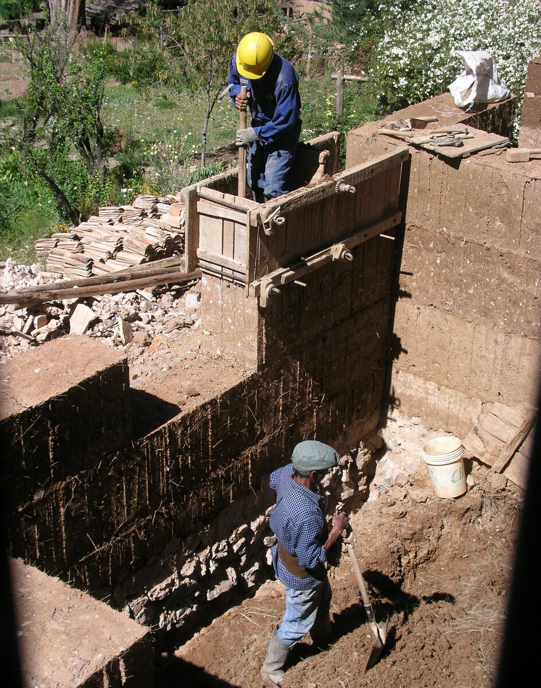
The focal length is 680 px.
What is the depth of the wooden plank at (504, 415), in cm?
663.3
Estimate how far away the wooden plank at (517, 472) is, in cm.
669.9
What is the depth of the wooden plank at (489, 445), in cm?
675.8
